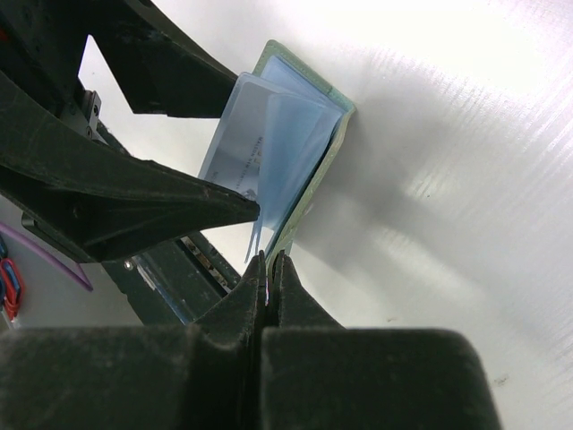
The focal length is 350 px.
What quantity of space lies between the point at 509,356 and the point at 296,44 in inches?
8.49

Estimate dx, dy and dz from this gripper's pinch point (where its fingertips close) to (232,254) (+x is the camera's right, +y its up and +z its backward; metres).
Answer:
(-0.041, -0.012, -0.141)

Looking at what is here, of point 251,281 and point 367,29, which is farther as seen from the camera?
point 367,29

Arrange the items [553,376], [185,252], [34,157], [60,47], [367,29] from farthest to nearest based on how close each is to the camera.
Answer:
1. [185,252]
2. [367,29]
3. [553,376]
4. [60,47]
5. [34,157]

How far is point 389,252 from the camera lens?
0.680ft

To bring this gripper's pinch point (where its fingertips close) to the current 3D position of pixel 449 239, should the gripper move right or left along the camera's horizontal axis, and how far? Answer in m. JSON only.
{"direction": "right", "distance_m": 0.092}

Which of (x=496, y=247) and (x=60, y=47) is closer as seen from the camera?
(x=60, y=47)

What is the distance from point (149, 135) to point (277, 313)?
0.299 metres

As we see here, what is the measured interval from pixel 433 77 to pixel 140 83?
0.494 feet

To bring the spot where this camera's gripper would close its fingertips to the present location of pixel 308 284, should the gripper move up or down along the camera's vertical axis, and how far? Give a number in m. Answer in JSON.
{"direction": "down", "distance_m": 0.028}

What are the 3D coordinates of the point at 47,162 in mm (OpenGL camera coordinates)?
(-68, 15, -98)

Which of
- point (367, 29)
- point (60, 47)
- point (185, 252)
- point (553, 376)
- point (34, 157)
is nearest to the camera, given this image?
point (34, 157)

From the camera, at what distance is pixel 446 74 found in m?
0.175

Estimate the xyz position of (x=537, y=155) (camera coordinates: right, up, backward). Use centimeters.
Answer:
(11.3, 2.8, -15.8)

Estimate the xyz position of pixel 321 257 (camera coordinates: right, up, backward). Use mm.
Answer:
(22, -27, -237)

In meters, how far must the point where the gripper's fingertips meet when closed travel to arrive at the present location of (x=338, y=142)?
0.079

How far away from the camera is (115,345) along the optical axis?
0.033m

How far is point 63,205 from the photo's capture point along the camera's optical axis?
128mm

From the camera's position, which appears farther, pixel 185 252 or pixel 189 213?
pixel 185 252

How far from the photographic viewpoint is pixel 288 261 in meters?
0.136

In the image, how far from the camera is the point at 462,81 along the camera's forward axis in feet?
0.562

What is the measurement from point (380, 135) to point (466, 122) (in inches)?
1.77

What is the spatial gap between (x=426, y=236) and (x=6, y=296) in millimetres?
781

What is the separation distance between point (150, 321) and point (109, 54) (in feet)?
0.985

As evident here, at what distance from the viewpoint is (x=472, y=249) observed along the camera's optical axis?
0.591 feet

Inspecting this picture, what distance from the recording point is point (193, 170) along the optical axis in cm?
30.3

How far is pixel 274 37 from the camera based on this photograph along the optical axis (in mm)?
233
